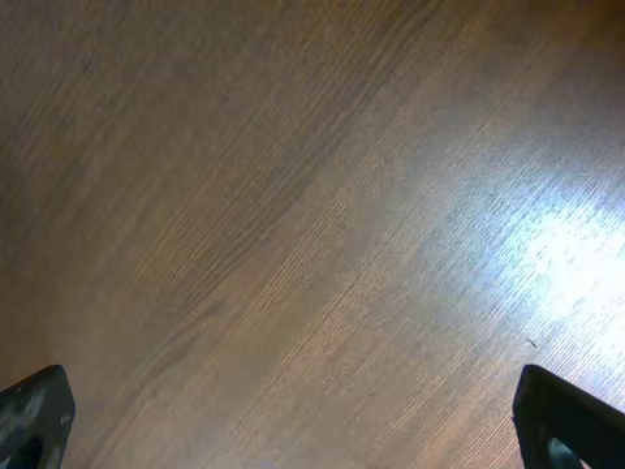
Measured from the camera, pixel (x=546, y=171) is 0.34 m away.
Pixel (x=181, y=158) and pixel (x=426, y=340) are 0.25 m apart.
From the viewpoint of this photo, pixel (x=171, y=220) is 0.33 m away.
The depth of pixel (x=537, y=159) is 0.34 m.
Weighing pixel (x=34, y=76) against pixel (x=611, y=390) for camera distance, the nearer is pixel (x=34, y=76).
